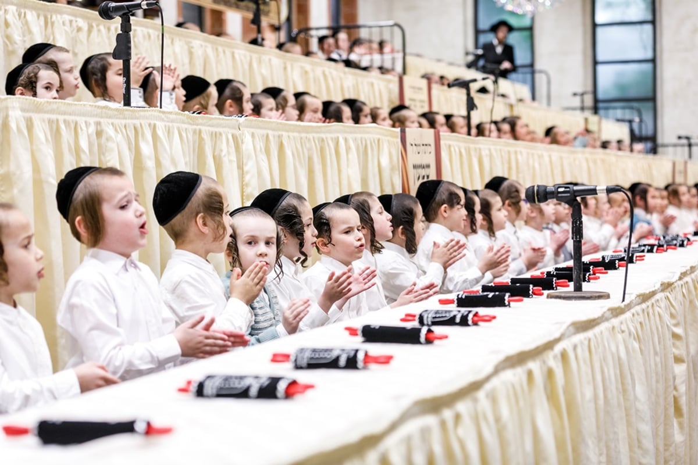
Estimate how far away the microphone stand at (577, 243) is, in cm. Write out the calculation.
Edge pixels: (576, 198), (553, 299)
Real size ~ 36.9 cm
Size in the image = sqrt((576 - 553)**2 + (299 - 198)**2) = 104 px
Focal length ~ 900 px
Distance from the camera = focal length * real size / size in the image = 900 * 36.9 / 104 = 319.3 cm
